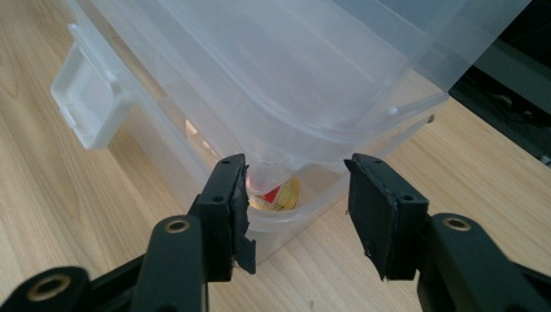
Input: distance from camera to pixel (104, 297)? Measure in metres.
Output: 0.061 m
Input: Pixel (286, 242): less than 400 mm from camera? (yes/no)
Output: Yes
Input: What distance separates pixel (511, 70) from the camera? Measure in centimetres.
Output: 131.7 cm
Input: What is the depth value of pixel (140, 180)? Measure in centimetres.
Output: 23.5 cm
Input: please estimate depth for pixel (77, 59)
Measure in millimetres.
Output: 198 mm
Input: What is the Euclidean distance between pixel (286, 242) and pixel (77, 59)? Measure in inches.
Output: 8.2 in
